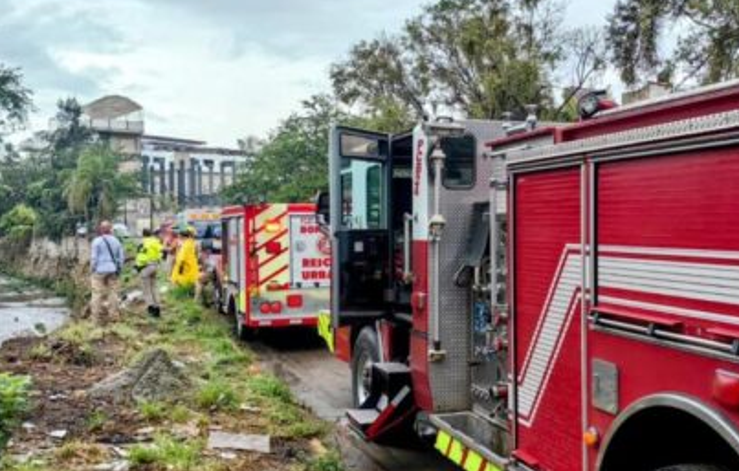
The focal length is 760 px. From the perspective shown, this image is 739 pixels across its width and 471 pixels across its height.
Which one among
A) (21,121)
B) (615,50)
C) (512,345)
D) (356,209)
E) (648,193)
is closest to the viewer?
(648,193)

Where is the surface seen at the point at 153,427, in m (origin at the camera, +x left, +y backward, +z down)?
(1.89, -6.66, 1.68)

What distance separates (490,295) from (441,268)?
1.78 feet

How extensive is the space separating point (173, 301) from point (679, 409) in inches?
648

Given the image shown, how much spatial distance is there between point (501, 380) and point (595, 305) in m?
1.89

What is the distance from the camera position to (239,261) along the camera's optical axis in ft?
42.3

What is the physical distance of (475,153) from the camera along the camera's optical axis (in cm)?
557

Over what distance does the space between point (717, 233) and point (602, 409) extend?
104 cm

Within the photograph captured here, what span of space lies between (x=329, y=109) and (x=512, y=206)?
27031 millimetres

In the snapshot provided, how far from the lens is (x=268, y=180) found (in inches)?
1176

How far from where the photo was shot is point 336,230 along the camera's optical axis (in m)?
6.72

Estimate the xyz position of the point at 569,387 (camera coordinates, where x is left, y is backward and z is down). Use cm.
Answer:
(-98, -371, 75)

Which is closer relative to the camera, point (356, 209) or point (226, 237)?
point (356, 209)

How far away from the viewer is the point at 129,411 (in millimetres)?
7113

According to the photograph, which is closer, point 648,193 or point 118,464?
point 648,193

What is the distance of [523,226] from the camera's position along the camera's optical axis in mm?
4205

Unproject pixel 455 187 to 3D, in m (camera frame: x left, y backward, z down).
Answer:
(-0.62, -5.51, -0.34)

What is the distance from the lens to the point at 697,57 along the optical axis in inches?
626

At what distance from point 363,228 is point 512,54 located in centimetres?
1932

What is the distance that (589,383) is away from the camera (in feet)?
11.6

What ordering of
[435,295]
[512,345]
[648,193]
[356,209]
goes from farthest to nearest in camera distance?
[356,209], [435,295], [512,345], [648,193]

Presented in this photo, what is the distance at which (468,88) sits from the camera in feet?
91.7

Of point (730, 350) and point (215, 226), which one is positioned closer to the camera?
point (730, 350)
